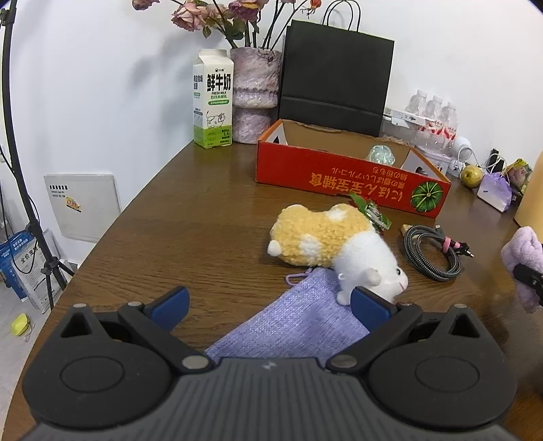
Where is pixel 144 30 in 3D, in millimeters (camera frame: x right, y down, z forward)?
(-373, -580, 510)

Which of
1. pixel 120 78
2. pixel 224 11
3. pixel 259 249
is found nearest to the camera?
pixel 259 249

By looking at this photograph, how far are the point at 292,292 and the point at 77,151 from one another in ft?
3.13

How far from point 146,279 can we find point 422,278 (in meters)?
0.30

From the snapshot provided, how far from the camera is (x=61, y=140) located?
68.6 cm

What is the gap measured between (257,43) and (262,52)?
4.43 inches

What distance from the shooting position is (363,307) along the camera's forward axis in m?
0.12

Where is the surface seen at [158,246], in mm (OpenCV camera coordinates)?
(-125, 23, 264)

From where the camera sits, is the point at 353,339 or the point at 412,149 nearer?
the point at 353,339

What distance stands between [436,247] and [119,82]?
2.983 feet

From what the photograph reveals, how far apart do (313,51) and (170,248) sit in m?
0.52

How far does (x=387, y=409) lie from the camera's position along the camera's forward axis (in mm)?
40

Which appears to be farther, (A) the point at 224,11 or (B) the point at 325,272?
(A) the point at 224,11

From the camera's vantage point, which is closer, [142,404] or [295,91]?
[142,404]

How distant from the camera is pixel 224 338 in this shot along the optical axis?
0.18 m

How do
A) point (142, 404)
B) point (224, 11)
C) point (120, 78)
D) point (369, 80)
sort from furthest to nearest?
point (120, 78)
point (369, 80)
point (224, 11)
point (142, 404)

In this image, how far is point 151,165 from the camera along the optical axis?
2.494 feet

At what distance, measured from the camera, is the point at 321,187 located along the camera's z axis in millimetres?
395

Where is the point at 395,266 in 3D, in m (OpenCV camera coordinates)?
(0.109, 0.035, 0.199)

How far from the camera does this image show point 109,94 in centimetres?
61.5

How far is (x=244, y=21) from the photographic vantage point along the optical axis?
40.6 centimetres

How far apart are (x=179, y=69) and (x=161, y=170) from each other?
15.02 inches

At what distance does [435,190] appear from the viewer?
351mm
